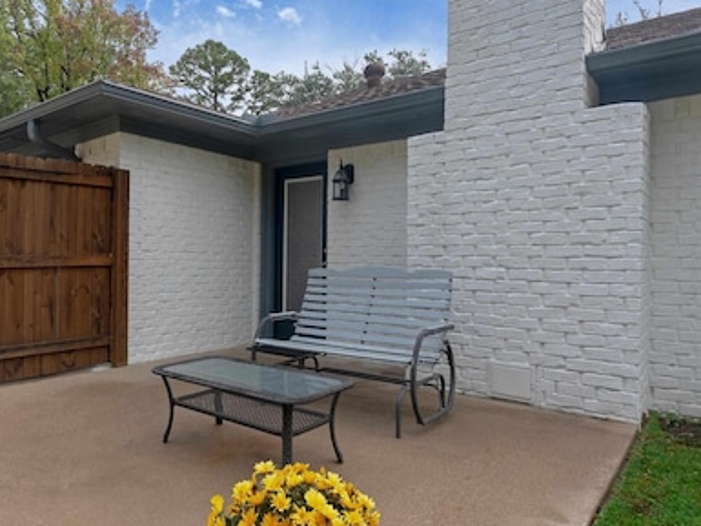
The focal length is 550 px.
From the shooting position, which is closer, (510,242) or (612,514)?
(612,514)

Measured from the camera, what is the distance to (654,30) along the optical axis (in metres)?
5.40

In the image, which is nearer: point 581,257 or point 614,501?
point 614,501

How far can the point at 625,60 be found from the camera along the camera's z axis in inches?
165

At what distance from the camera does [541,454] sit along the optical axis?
3.39 m

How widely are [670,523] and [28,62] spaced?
16.0 meters

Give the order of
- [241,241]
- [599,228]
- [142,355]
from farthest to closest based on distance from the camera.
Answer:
[241,241]
[142,355]
[599,228]

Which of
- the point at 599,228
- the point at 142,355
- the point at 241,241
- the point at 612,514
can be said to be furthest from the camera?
the point at 241,241

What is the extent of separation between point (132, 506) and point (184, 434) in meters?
0.99

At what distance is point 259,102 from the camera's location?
21014mm

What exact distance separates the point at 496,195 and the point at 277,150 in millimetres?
2925

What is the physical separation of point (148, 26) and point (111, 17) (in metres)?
1.09

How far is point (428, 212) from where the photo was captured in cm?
488

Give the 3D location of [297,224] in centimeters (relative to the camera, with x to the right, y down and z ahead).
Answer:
(-68, -47, 675)

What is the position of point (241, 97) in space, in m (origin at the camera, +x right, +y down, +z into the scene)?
(-4.23, -6.33, 20.54)

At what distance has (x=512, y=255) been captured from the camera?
4.51m

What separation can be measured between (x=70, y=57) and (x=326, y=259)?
12.0m

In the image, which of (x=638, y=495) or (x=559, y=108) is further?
(x=559, y=108)

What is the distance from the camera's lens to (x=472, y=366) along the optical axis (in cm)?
465

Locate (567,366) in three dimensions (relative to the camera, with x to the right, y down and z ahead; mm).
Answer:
(1545, 757, 4310)

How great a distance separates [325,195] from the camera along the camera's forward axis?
6.44 metres

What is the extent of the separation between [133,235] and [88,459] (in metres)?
2.95

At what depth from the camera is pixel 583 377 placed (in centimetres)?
425
